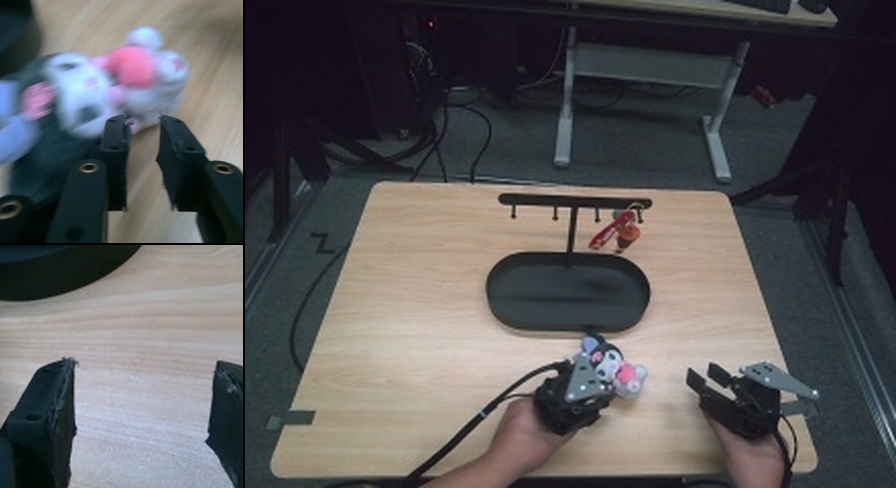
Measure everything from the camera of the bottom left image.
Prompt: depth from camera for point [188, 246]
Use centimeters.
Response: 23.9 cm

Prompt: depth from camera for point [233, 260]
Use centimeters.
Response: 22.0 cm

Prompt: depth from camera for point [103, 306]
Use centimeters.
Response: 21.7 cm

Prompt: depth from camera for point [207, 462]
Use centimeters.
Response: 14.3 cm

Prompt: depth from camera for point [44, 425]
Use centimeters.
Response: 7.2 cm

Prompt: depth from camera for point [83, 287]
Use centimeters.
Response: 23.2 cm

